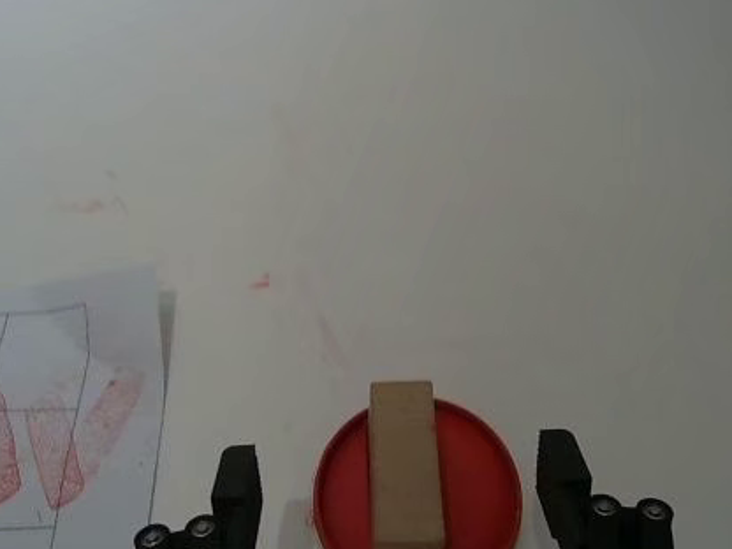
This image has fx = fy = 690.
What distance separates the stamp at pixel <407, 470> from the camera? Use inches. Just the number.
8.1

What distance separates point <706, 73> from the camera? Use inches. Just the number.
13.3

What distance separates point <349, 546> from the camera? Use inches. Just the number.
8.4

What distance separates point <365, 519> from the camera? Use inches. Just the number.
8.5

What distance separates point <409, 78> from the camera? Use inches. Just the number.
13.0

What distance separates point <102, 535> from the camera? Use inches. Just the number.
8.6

